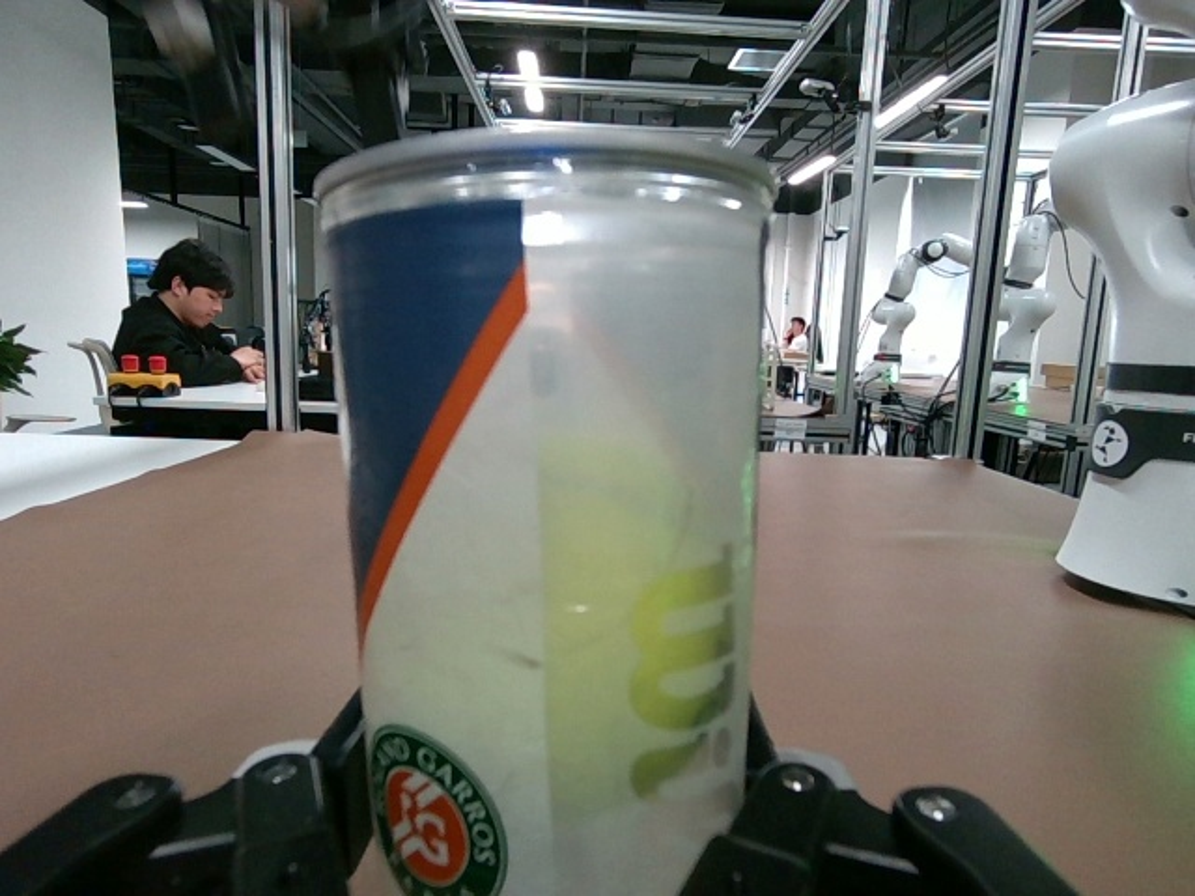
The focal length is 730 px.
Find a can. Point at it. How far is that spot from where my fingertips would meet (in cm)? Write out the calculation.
Where the fingertips would meet: pixel (558, 729), depth ≈ 16.4 cm
Can: pixel (549, 290), depth ≈ 8.7 cm
Forward = object depth − fingertip depth = 8.7 − 16.4 = -7.7 cm
Right of the fingertips ≈ 0.4 cm
Down from the fingertips ≈ -8.2 cm
Total distance = √(forward² + right² + down²) = √((-7.7)² + 0.4² + (-8.2)²) = 11.3 cm
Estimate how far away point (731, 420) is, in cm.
10.0
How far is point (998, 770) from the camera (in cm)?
32.8
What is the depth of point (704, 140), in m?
0.09
